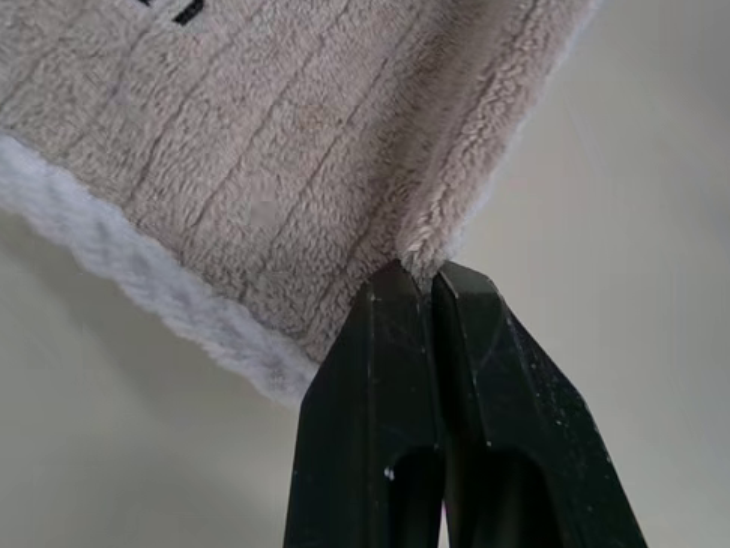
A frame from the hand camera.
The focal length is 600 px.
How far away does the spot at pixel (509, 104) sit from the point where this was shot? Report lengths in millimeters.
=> Roughly 98mm from the viewpoint.
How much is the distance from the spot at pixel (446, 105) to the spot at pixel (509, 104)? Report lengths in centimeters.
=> 1.4cm
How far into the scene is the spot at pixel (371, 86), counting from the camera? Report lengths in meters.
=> About 0.110m.
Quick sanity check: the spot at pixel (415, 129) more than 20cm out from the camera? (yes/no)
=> No.
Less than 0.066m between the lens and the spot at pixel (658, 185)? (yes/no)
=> No.
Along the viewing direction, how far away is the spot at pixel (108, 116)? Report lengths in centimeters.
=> That's 9.7cm.
